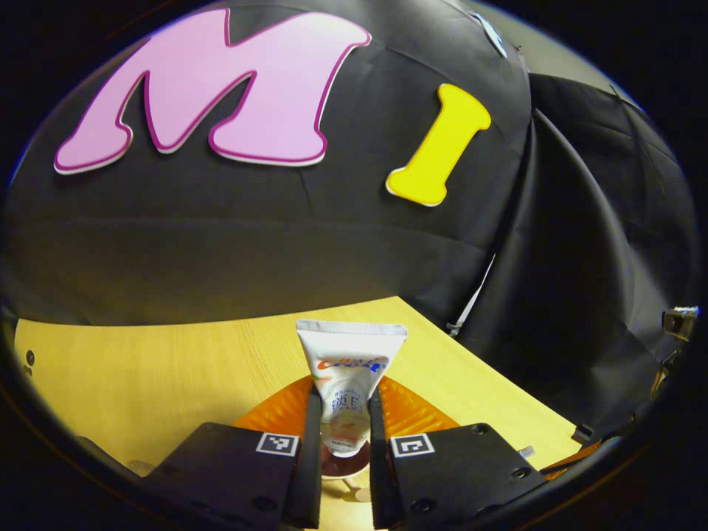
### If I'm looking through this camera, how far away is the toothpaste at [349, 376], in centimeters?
10.4 cm

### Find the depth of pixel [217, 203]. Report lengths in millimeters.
251 mm

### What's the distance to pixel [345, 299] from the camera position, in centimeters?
52.9 cm

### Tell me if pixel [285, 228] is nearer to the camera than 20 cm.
no

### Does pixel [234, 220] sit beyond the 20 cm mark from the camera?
yes

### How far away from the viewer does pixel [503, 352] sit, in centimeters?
62.6 cm

